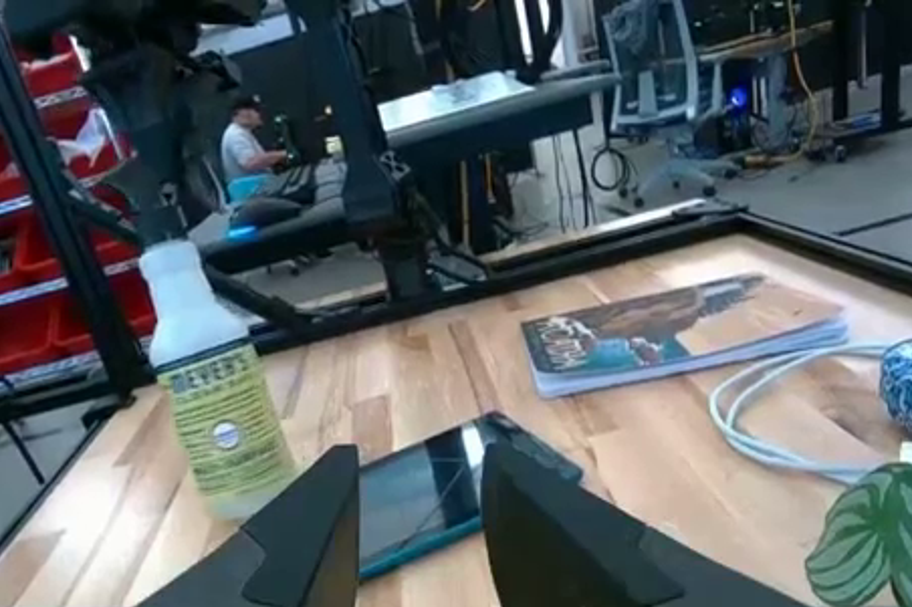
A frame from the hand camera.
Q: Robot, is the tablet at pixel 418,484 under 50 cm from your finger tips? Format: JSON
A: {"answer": true}
